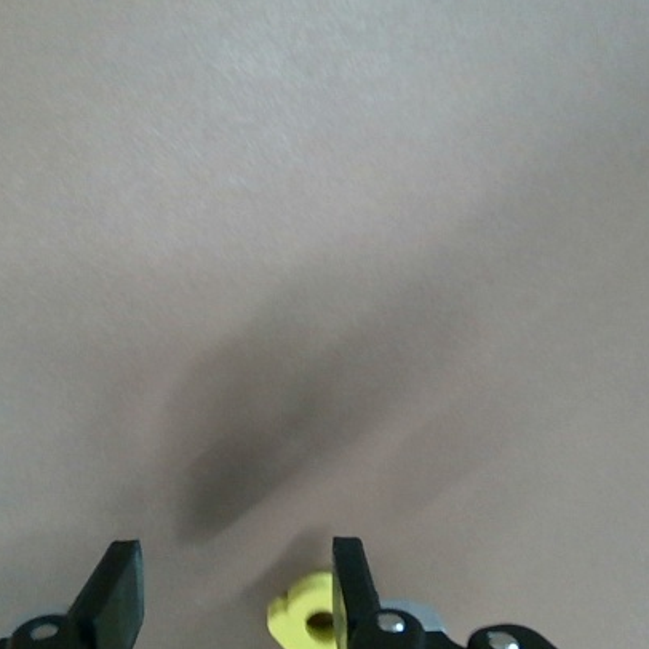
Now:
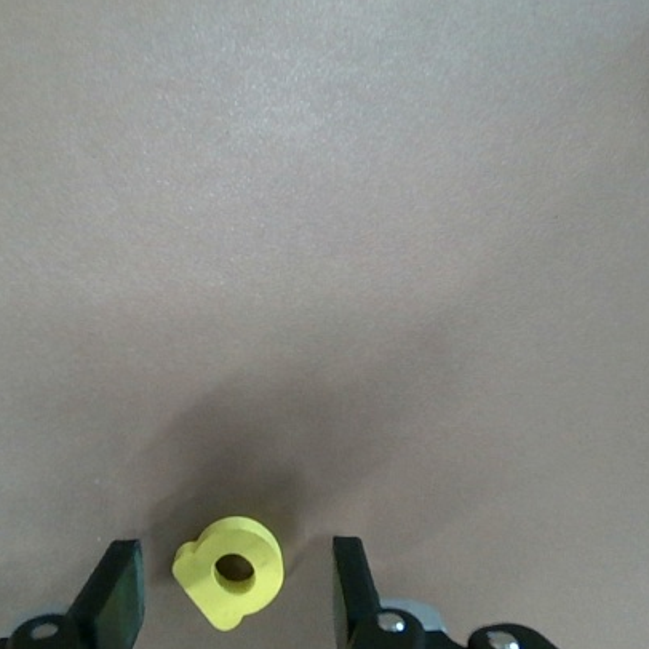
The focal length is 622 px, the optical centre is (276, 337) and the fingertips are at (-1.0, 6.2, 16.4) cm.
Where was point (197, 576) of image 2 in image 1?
[292, 632]
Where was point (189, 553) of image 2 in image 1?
[282, 613]
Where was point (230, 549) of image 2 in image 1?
[318, 606]
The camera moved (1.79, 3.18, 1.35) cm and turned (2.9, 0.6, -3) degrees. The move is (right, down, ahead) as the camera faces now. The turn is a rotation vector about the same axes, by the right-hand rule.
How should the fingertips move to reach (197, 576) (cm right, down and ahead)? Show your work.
In image 1: (292, 632)
Lens distortion: small
With the camera's turn undone = (292, 632) rotated by (-2.9, -0.6, 3) degrees = (269, 672)
Shift in y = 672 − 576 = 96 px
Pixels from centre = 672 − 337 = 335 px
Depth = (focal length × move down − pixels from centre × move ahead) ÷ shift = (622 × 3.18 − 335 × 1.35) ÷ 96 = (1977.96 − 452.25) ÷ 96 = 1525.71 ÷ 96 = 15.9 cm
Right of the camera = (x − centre x) × depth ÷ focal length = (197 − 276) × 15.9 ÷ 622 = -2.0 cm
Down from the camera = (y − centre y) × depth ÷ focal length = (576 − 337) × 15.9 ÷ 622 = 6.1 cm
From the fingertips = (right, down, depth) − fingertips = (-2.0, 6.1, 15.9) − (-1.0, 6.2, 16.4) = (-1.0, -0.1, -0.5) cm
Would closing now pinch that exact spot? yes
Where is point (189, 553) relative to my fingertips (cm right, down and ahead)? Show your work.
In image 1: (282, 613)
Lens distortion: small
With the camera's turn undone = (282, 613) rotated by (-2.9, -0.6, 3) degrees = (260, 651)
Shift in y = 651 − 553 = 98 px
Pixels from centre = 651 − 337 = 314 px
Depth = (focal length × move down − pixels from centre × move ahead) ÷ shift = (622 × 3.18 − 314 × 1.35) ÷ 98 = (1977.96 − 423.9) ÷ 98 = 1554.06 ÷ 98 = 15.9 cm
Right of the camera = (x − centre x) × depth ÷ focal length = (189 − 276) × 15.9 ÷ 622 = -2.2 cm
Down from the camera = (y − centre y) × depth ÷ focal length = (553 − 337) × 15.9 ÷ 622 = 5.5 cm
From the fingertips = (right, down, depth) − fingertips = (-2.2, 5.5, 15.9) − (-1.0, 6.2, 16.4) = (-1.2, -0.7, -0.5) cm
Would closing now pinch that exact spot? yes
